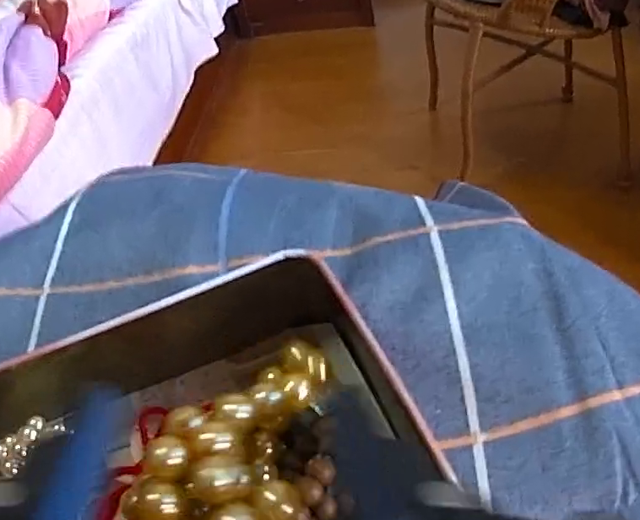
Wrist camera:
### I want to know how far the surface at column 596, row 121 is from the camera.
48.9 inches.

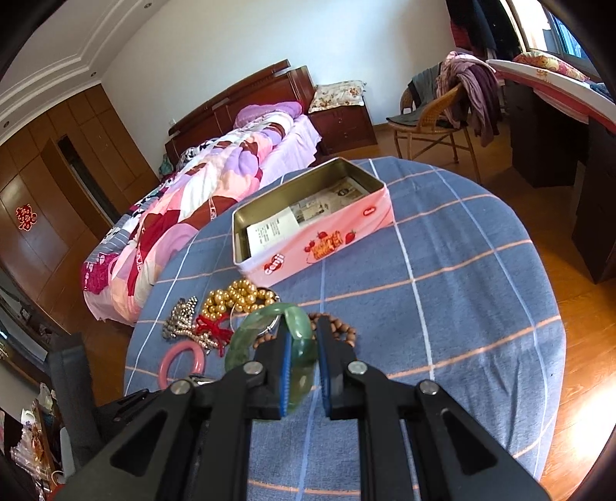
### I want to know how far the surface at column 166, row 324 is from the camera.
11.7 inches.

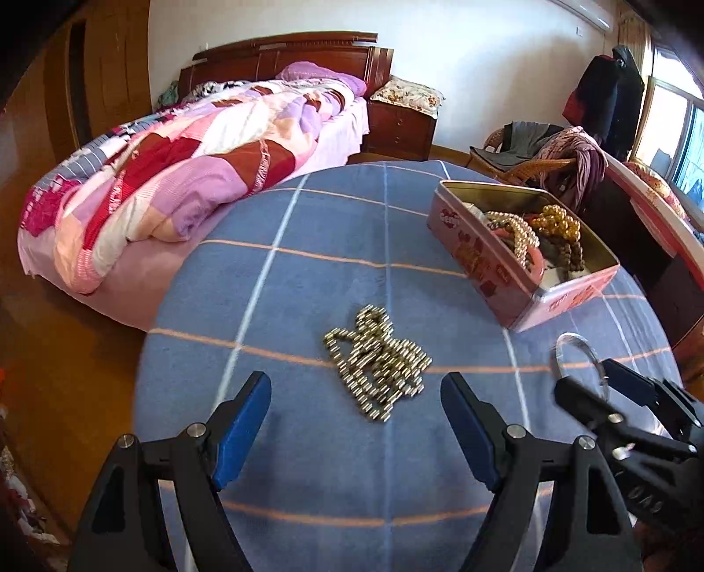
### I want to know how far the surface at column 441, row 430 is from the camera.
5.1 inches.

